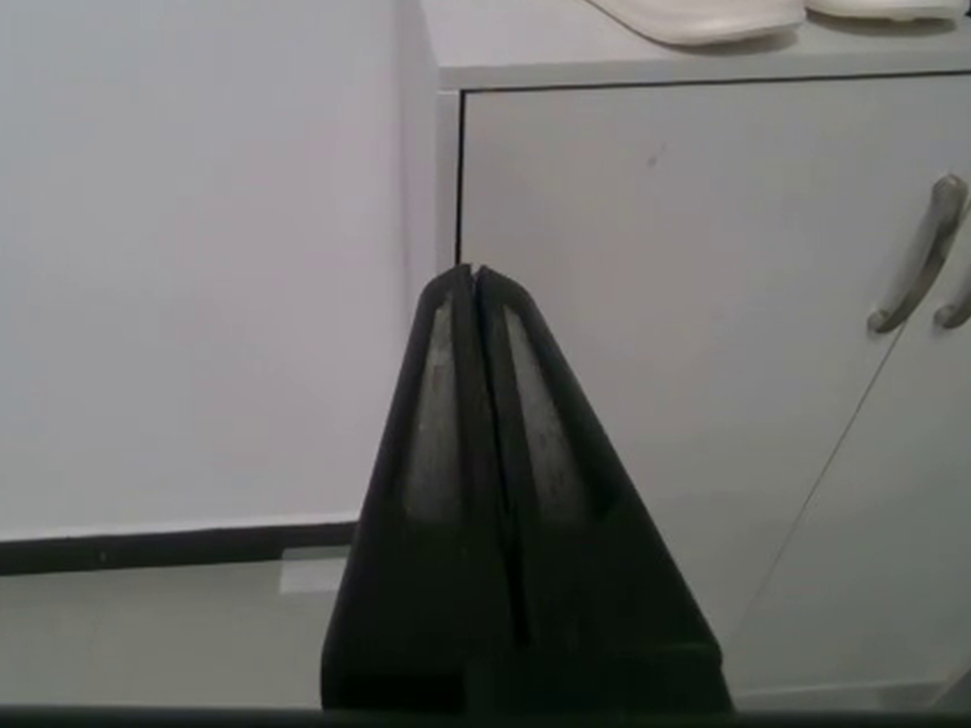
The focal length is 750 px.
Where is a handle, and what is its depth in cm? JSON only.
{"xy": [949, 196], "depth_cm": 38.7}
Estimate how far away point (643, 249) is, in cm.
40.4
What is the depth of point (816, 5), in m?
0.36
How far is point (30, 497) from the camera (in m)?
0.93
